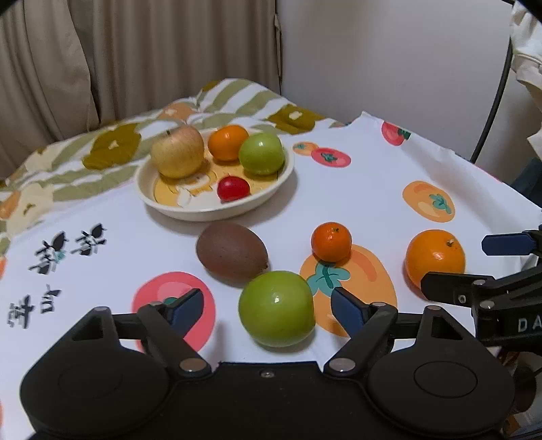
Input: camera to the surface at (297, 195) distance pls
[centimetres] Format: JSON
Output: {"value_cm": 29.5}
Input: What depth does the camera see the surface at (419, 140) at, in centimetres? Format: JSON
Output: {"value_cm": 33.6}
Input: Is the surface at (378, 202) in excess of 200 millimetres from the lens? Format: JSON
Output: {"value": true}
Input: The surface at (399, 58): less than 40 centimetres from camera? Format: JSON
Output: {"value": false}
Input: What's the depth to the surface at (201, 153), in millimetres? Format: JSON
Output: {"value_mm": 300}
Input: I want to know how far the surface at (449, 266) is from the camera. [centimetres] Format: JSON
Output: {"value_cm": 16.8}
